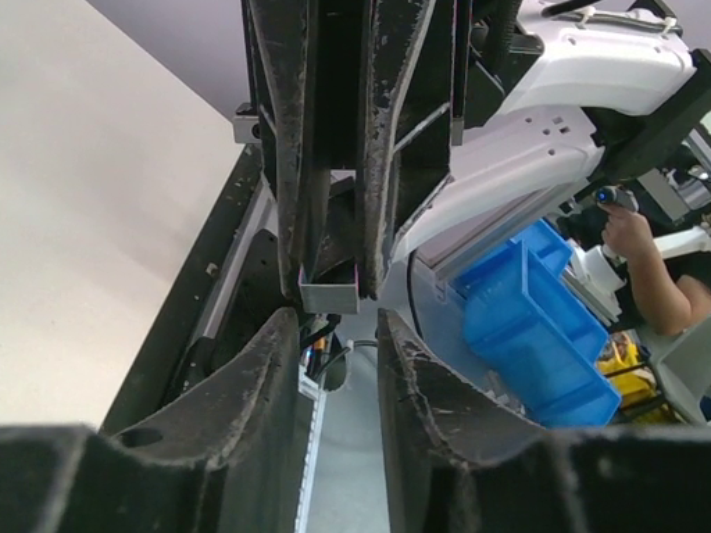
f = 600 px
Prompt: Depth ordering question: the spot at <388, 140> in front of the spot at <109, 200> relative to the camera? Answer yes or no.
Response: Yes

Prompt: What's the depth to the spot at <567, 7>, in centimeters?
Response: Around 35.8 cm

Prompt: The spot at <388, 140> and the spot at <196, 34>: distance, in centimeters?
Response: Around 64.6 cm

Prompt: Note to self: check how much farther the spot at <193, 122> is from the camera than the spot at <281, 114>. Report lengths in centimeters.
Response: Around 51.3 cm

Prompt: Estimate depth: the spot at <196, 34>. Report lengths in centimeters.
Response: Around 70.2 cm

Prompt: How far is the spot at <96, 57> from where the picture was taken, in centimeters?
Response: Around 59.6 cm

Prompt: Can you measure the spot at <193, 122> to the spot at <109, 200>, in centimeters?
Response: Around 19.3 cm

